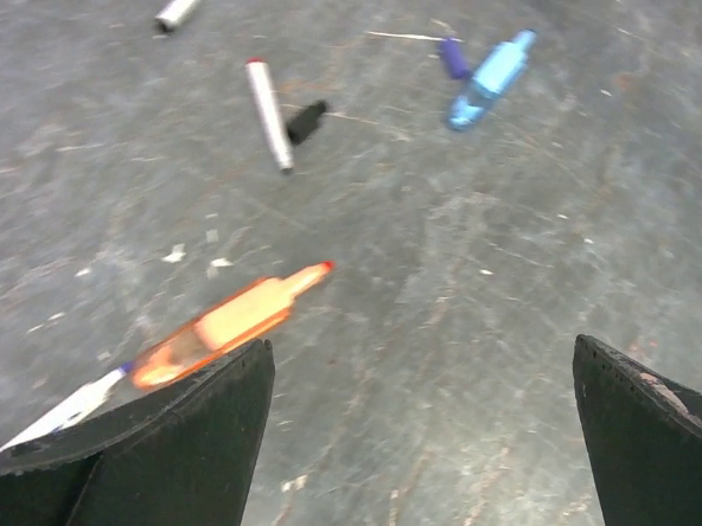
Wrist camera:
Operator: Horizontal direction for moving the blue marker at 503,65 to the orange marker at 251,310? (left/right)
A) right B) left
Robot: B)
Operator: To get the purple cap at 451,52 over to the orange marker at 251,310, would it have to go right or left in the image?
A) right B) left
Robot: B)
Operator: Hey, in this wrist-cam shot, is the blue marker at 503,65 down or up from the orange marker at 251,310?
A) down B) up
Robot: B)
